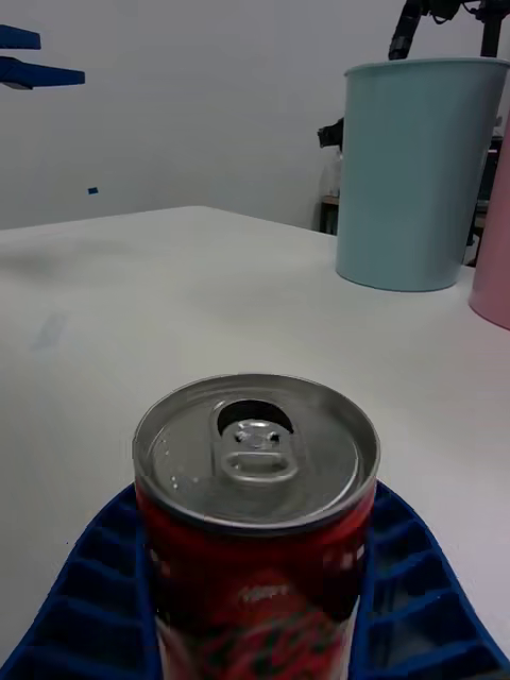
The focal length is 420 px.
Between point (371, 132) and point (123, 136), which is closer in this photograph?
point (371, 132)

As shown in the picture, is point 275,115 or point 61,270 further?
point 275,115

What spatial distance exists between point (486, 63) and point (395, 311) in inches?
9.18

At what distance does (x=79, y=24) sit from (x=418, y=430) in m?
1.457

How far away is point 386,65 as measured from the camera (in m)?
0.382

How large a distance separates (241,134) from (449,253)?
4.550 feet

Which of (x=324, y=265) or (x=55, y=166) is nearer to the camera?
(x=324, y=265)

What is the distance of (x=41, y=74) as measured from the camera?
1.534ft

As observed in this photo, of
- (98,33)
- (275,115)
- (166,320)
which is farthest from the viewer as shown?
(275,115)

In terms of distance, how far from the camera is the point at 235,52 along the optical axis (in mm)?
1485

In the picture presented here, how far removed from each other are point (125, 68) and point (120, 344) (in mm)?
1300

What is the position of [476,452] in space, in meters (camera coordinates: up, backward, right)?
(-0.061, -0.233, 0.127)

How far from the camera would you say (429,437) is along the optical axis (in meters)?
0.245

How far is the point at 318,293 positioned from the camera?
462 millimetres

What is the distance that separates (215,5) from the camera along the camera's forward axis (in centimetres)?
138.5

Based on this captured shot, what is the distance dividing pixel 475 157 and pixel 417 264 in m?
0.116

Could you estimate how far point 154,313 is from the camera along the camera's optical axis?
41.3 centimetres

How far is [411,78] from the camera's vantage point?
0.376m

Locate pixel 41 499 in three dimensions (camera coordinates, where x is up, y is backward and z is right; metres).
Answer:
(-0.077, -0.203, -0.103)

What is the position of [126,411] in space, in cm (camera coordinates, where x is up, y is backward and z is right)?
(-4.4, -26.8, -8.0)

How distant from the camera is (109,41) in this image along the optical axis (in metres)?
1.235

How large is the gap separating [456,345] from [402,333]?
4.6cm

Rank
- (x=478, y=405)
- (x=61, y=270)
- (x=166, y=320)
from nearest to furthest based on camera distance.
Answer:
(x=478, y=405)
(x=166, y=320)
(x=61, y=270)
